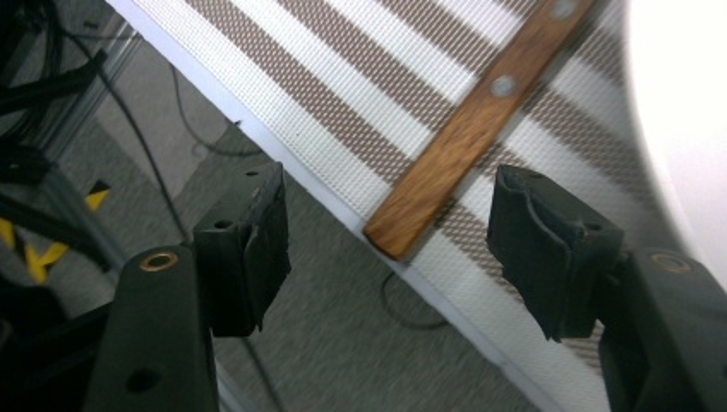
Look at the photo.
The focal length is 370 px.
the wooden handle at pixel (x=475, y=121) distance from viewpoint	0.113 metres.
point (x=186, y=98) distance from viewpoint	1.033 metres.
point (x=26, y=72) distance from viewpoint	1.154 metres.
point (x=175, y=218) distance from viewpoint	1.055 metres.
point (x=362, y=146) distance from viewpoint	0.130 metres.
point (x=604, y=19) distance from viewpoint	0.114 metres.
